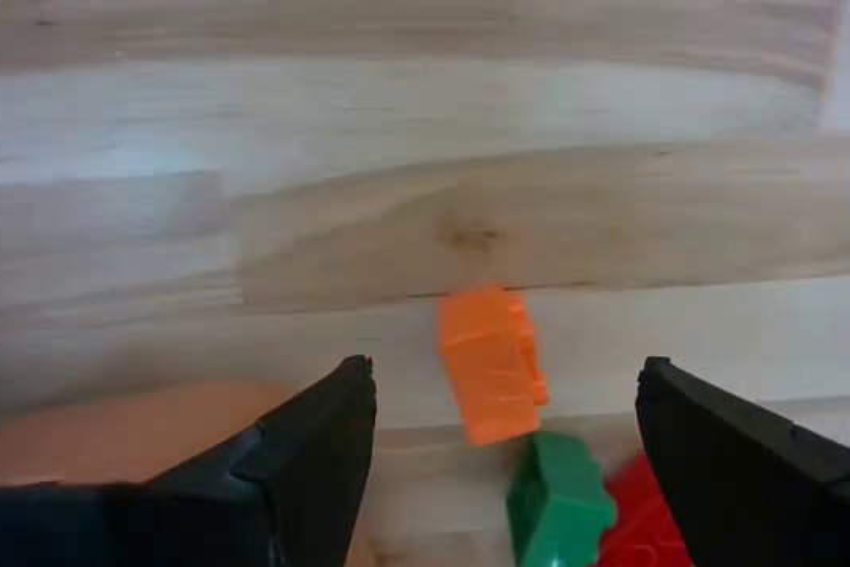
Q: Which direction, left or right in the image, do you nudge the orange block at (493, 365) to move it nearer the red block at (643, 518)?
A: right
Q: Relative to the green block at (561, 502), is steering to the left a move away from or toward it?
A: away from
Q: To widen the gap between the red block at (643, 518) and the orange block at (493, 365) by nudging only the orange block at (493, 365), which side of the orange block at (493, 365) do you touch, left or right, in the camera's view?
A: right
